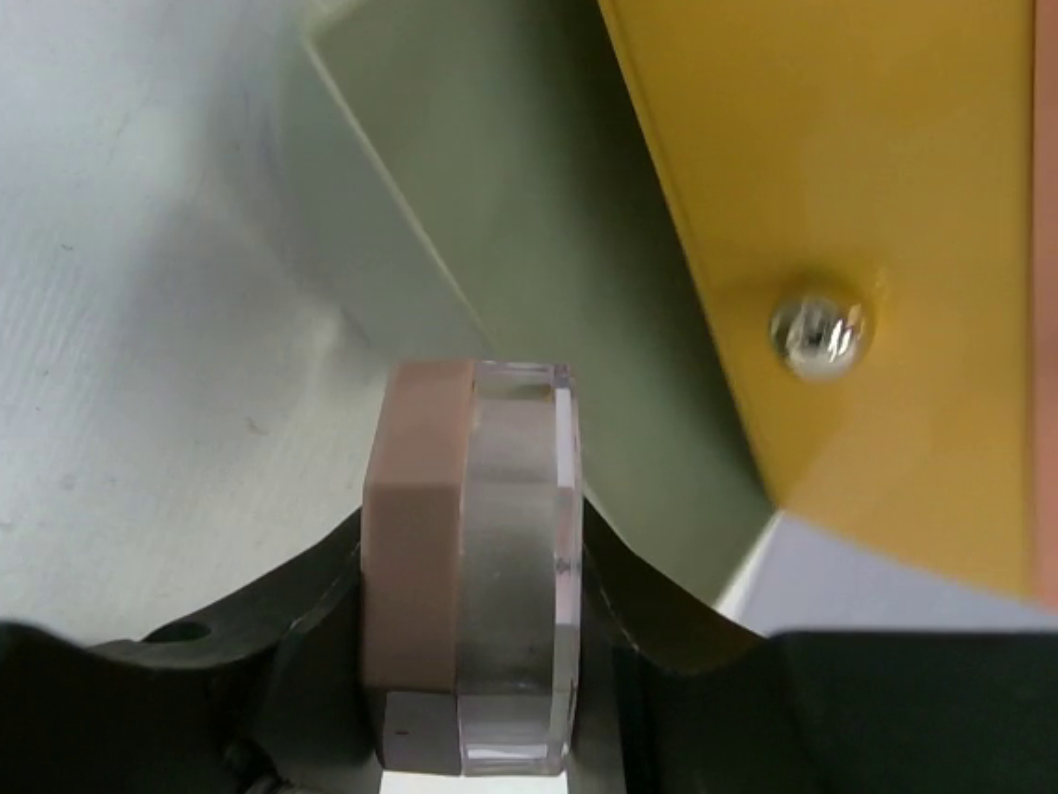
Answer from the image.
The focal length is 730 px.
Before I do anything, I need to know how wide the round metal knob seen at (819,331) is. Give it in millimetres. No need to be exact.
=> 20
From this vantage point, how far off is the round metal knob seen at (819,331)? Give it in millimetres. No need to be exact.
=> 159
